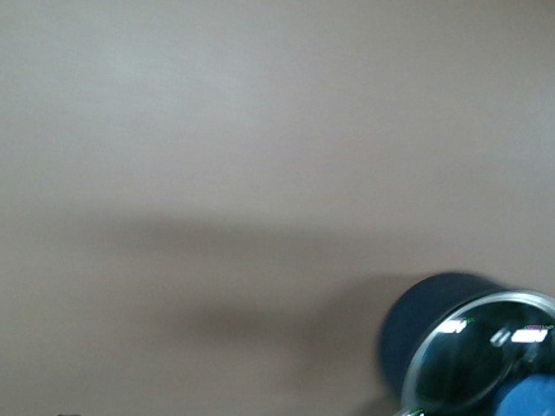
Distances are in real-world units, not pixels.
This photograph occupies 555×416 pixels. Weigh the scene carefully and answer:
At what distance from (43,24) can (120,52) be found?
6.5 cm

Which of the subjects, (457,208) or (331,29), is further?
(457,208)

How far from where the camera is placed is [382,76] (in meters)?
0.46

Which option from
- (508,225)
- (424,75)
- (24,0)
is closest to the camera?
(24,0)

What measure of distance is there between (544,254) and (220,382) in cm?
35.6

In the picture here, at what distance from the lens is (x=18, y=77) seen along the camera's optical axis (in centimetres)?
40.7

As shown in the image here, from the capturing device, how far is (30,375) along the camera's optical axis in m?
0.44

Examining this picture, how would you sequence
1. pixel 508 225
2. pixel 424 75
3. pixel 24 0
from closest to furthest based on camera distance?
pixel 24 0 → pixel 424 75 → pixel 508 225

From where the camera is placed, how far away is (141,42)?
42.0cm

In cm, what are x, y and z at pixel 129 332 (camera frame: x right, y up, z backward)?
(-13.9, -11.7, -44.7)

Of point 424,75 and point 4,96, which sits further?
point 424,75

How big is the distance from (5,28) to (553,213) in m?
0.54

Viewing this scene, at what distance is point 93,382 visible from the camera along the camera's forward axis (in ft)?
1.47

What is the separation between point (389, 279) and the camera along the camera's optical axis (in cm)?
48.4

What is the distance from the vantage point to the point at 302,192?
18.07 inches

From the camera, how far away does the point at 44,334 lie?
0.43m

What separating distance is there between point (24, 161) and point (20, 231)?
61 millimetres

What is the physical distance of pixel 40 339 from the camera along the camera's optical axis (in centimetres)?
43.4

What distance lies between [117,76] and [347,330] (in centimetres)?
31.9

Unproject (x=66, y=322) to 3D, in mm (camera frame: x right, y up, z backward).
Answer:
(-195, -105, -436)

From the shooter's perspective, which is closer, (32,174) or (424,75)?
(32,174)

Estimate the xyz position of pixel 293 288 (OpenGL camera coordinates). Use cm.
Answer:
(1.5, -7.8, -46.9)

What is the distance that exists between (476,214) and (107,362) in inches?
15.19
